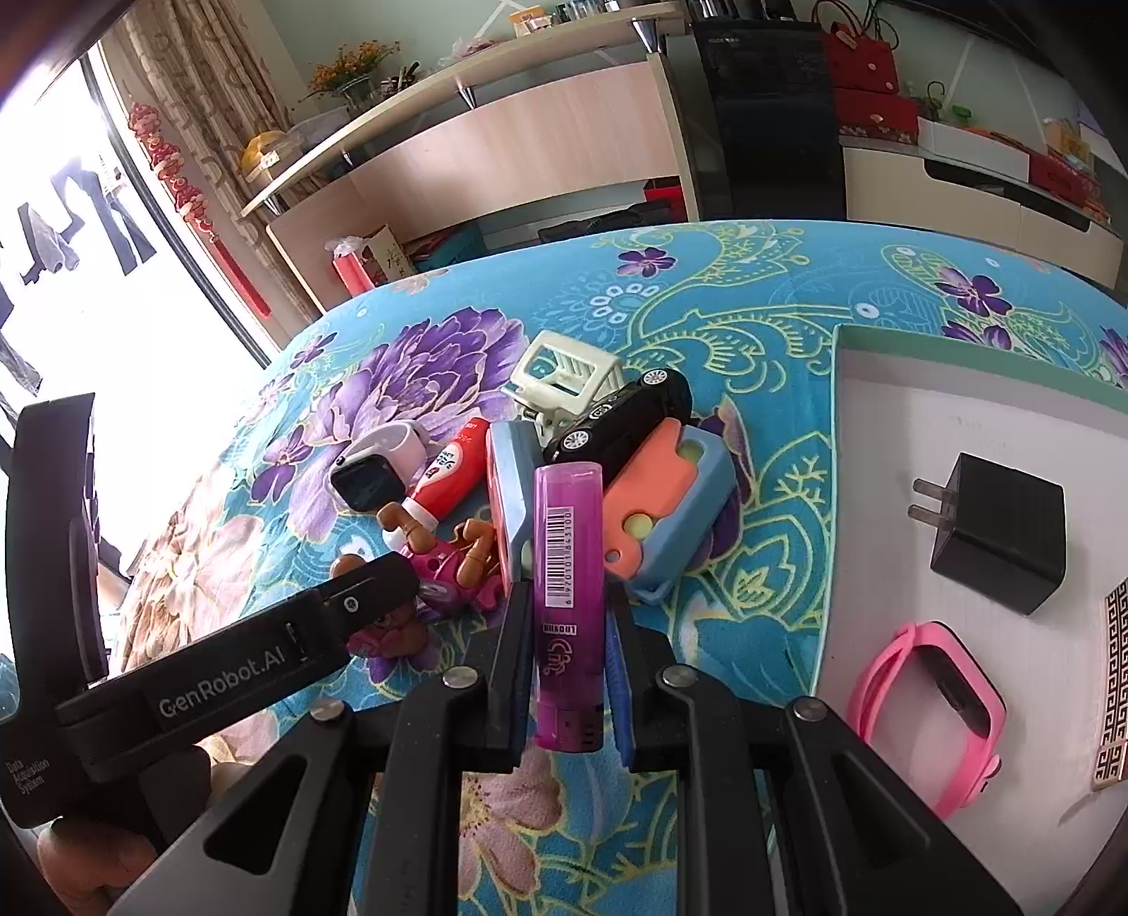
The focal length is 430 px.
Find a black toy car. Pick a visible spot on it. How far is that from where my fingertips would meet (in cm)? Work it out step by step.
Where the fingertips would meet: pixel (565, 604), depth ~ 12.9 cm
Black toy car: pixel (612, 430), depth ~ 16.7 cm
Forward = object depth - fingertip depth = 16.7 - 12.9 = 3.8 cm
Right of the fingertips ~ 1.9 cm
Down from the fingertips ~ -5.8 cm
Straight-line distance = sqrt(forward**2 + right**2 + down**2) = sqrt(3.8**2 + 1.9**2 + (-5.8)**2) = 7.2 cm
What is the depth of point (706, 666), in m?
0.13
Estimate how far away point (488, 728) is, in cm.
6.8
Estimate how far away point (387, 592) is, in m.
0.14
